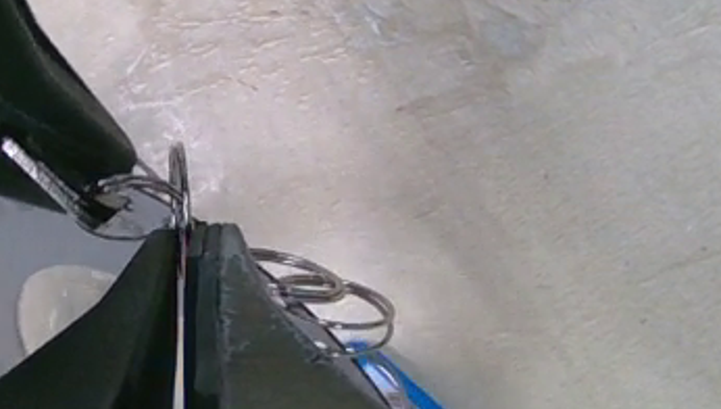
What depth would a depth sensor at the camera report for point x=286, y=9, in cm?
25.4 cm

How far does point x=51, y=195 lie from the point of view of this shot, in cm?
12.7 cm

Could you estimate how far point x=134, y=126 is from the camera, in cm?
26.7 cm

How much farther than point x=128, y=280 is point x=544, y=38 from the camera, in cm?
11.8 cm

At what distance from the camera does point x=659, y=124 appear, in cm?
22.7 cm

Tell me the distance from the camera to point x=232, y=42. (Unit: cm)
25.9 cm

How far are point x=232, y=42 and point x=659, y=124 from each other, in cm?
11.7 cm

